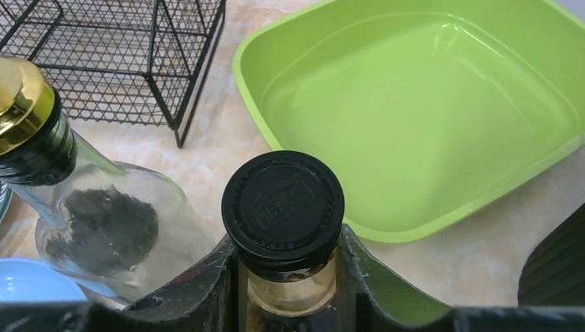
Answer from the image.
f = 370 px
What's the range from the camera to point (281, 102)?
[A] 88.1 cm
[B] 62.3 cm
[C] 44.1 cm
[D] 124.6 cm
[C] 44.1 cm
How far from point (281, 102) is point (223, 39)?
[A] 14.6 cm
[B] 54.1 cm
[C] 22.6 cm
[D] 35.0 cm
[A] 14.6 cm
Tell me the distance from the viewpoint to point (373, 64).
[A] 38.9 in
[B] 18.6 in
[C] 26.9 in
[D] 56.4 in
[B] 18.6 in
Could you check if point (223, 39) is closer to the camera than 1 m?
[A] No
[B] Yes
[B] Yes
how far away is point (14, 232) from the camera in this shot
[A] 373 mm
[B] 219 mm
[A] 373 mm
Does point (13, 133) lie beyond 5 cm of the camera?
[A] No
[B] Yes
[B] Yes
